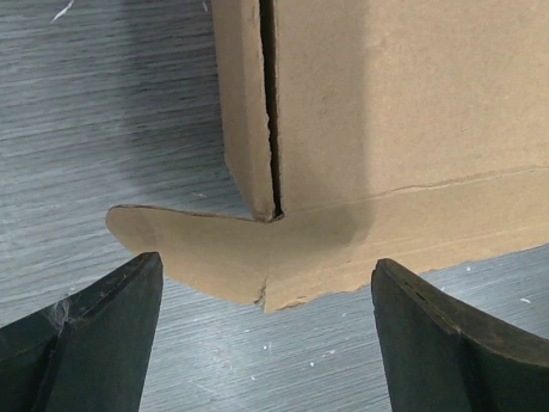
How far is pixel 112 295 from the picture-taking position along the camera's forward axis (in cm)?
10.7

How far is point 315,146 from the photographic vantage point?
0.426ft

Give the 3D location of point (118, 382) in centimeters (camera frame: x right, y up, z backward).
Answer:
(-3.7, -4.1, -10.9)

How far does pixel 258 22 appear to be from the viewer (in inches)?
4.36

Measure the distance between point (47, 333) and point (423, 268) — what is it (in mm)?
132

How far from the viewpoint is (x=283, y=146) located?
0.416ft

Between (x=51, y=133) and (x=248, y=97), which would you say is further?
(x=51, y=133)

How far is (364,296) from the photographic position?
25.2 cm

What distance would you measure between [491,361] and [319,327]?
0.618ft

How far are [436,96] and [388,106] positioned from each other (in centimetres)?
1.6

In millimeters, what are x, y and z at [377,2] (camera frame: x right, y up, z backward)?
(26, 51, -117)

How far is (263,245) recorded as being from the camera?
0.145m

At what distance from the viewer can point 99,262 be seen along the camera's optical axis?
19.8cm

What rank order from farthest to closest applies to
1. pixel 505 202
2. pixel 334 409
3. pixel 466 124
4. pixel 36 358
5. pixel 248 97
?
1. pixel 334 409
2. pixel 505 202
3. pixel 466 124
4. pixel 248 97
5. pixel 36 358

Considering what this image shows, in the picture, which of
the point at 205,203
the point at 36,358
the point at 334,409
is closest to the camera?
the point at 36,358

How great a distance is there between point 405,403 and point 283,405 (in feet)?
0.584

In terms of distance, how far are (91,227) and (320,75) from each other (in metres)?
0.118

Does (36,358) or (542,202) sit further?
(542,202)

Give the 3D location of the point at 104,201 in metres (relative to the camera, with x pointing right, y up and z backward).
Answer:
(-0.068, 0.002, -0.186)

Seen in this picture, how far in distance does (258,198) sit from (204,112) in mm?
63

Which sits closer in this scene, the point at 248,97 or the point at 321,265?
the point at 248,97

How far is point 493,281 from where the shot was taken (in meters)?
0.277

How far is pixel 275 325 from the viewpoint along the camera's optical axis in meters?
0.243
